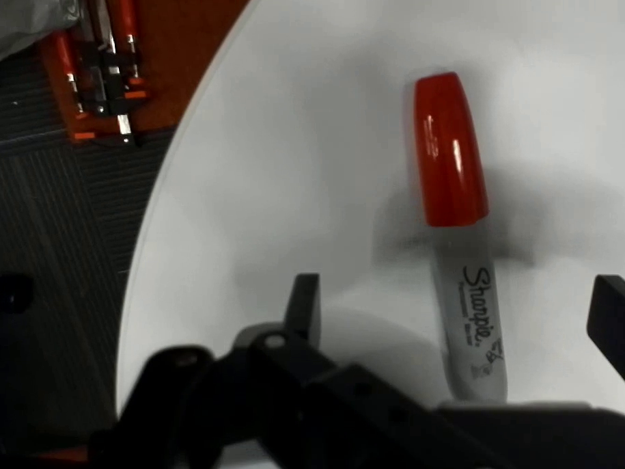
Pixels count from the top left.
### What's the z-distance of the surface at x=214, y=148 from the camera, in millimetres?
About 186 millimetres

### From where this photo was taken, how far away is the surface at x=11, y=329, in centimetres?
About 107.2 centimetres

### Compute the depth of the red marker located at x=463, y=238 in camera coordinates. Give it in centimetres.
About 17.5 centimetres

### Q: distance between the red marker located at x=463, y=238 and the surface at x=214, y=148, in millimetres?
About 95 millimetres

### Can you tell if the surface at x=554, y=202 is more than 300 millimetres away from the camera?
No

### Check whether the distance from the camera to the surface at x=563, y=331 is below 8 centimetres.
No

